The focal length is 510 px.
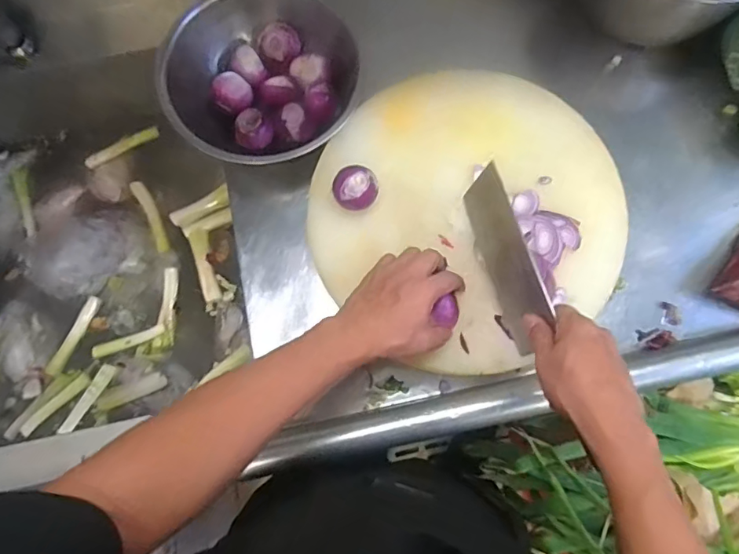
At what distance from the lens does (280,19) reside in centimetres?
68.1

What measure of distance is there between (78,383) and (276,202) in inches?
16.63

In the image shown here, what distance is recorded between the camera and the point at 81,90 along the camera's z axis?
0.81 meters

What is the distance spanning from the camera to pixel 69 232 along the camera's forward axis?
2.762 feet

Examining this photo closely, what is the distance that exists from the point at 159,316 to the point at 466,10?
681 mm

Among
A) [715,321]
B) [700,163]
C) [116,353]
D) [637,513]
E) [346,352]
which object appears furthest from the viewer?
[116,353]

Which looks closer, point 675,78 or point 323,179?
point 323,179

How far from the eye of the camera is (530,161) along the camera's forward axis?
0.60 m

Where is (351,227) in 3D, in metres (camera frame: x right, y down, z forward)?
(-0.020, -0.057, 0.589)

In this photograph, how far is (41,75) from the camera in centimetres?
77.0

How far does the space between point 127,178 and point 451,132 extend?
56.6 cm

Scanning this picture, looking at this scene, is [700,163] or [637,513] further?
[700,163]

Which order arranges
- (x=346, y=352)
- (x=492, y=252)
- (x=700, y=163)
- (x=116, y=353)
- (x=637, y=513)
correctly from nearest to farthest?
(x=637, y=513) < (x=346, y=352) < (x=492, y=252) < (x=700, y=163) < (x=116, y=353)

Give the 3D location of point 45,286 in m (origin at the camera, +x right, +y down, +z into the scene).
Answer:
(-0.505, 0.015, 0.827)

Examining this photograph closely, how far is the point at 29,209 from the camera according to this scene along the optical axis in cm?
85.3

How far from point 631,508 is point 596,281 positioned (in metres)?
0.27

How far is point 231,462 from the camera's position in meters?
0.40

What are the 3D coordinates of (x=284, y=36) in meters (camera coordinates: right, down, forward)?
(-0.112, -0.319, 0.681)

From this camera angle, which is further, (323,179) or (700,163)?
(700,163)

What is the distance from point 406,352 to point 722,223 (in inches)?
18.56

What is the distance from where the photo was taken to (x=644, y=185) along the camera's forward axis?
67.1 cm

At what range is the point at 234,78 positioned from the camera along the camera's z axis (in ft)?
2.13

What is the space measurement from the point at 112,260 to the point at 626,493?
0.79m
